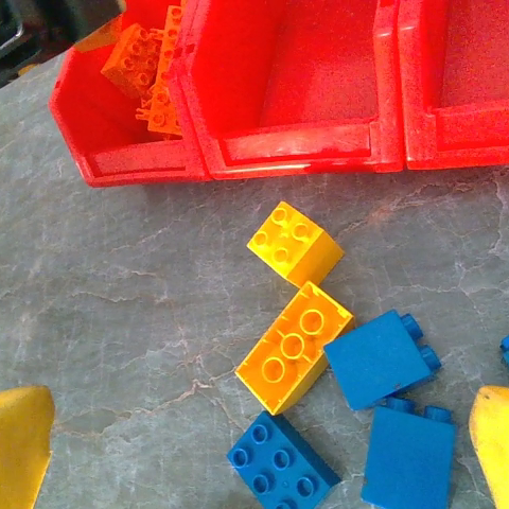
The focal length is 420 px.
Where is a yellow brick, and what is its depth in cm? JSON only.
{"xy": [286, 360], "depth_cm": 21.6}
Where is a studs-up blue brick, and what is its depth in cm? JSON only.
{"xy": [286, 476], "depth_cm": 19.7}
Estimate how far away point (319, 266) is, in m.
0.228
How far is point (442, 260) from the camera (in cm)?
21.5
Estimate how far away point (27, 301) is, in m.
0.362
